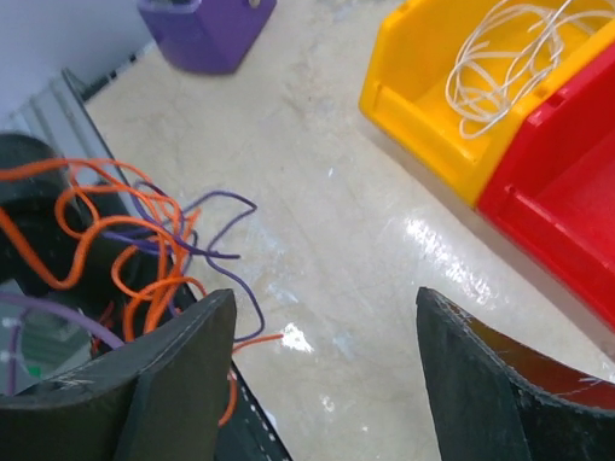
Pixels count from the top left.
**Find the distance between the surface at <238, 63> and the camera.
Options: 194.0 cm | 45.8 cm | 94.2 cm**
45.8 cm

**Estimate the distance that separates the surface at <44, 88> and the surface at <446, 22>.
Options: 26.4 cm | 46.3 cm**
46.3 cm

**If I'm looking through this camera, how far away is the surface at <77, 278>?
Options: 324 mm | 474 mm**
324 mm

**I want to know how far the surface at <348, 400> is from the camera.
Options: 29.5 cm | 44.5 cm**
29.5 cm

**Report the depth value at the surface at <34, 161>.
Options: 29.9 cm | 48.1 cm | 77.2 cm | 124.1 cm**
29.9 cm

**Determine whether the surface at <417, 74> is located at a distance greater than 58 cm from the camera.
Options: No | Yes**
No

